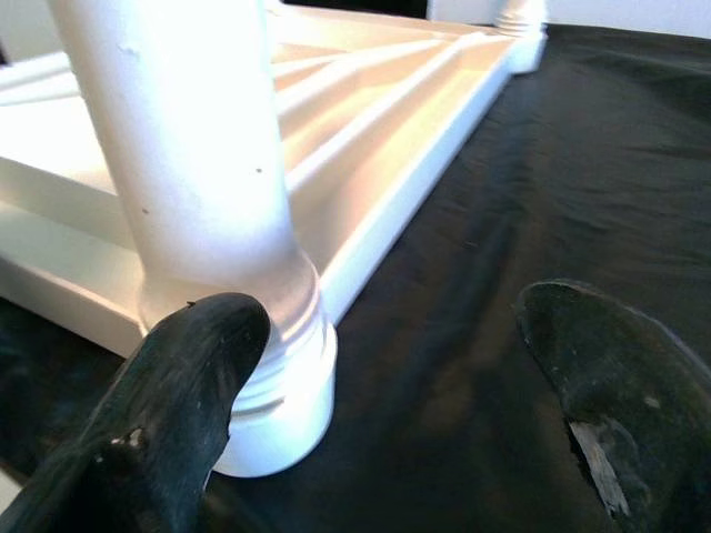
Based on this photo, what's the distance between the smooth round leg seen at (190, 144) and the surface at (578, 242)? (Unit: mm) Tell me briefly. -> approx 214 millimetres
How far does the camera sit from the smooth round leg seen at (190, 144)? (Unit: mm) Tell me briefly. -> About 85 millimetres.
For the surface at (578, 242) and the surface at (539, 26), which is farther from the camera? Answer in a sentence. -> My answer is the surface at (539, 26).
